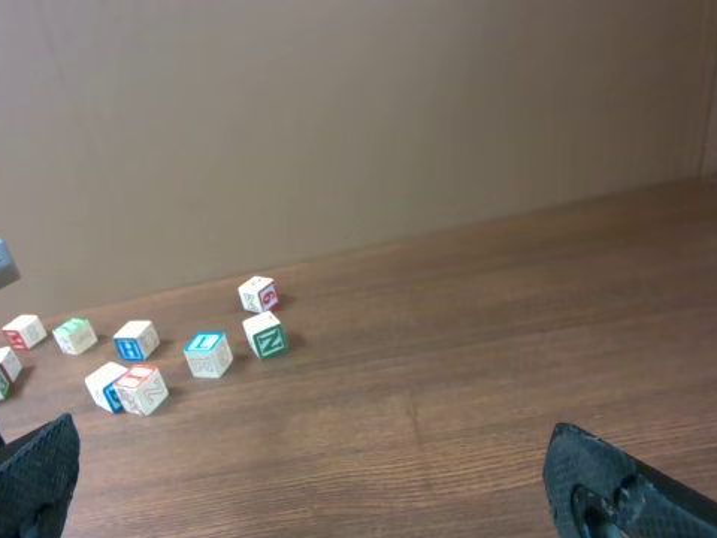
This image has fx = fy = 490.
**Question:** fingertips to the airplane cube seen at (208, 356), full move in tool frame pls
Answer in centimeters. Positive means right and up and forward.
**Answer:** (-10, -18, 29)

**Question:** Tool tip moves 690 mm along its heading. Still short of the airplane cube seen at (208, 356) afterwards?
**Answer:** no

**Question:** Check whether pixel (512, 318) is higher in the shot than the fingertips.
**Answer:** yes

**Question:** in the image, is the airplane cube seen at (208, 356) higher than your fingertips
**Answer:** yes

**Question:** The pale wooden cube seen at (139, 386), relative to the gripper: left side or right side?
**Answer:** left

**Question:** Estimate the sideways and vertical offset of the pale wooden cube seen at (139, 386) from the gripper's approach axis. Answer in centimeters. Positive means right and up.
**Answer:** (-15, -19)

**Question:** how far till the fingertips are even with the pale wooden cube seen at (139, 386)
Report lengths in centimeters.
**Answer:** 26

